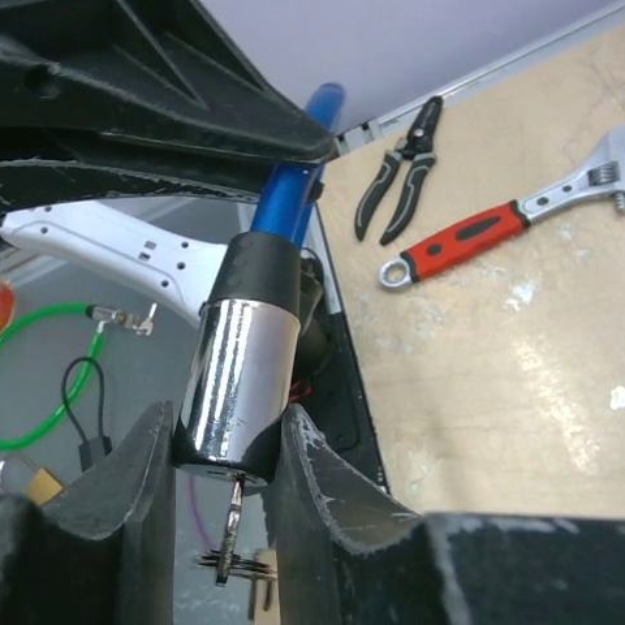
Q: If the chrome cylinder at (x=245, y=371) is towed to the left on screen, is it being pulled toward the red-handled wrench at (x=521, y=215)?
A: no
Q: Considering only the chrome cylinder at (x=245, y=371) and the red-handled wrench at (x=521, y=215), is the red-handled wrench at (x=521, y=215) in the background or the foreground?
A: the background
Q: Which thirds line would the red-handled wrench at (x=521, y=215) have to cross the centre of the frame to reach: right or left?
A: left
Q: For a time-of-flight sensor at the lens, would the chrome cylinder at (x=245, y=371) or the red-handled wrench at (x=521, y=215) return its echo later? Answer the chrome cylinder at (x=245, y=371) or the red-handled wrench at (x=521, y=215).
A: the red-handled wrench
